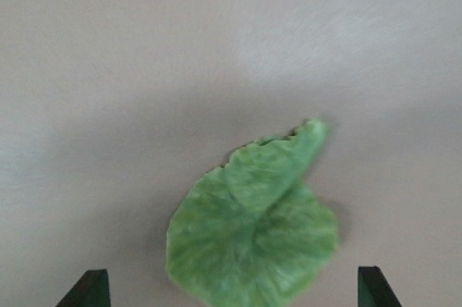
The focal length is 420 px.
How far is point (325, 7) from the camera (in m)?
0.282
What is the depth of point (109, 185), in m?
0.296
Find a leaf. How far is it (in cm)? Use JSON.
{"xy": [255, 244], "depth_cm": 29.6}
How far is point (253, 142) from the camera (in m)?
0.291
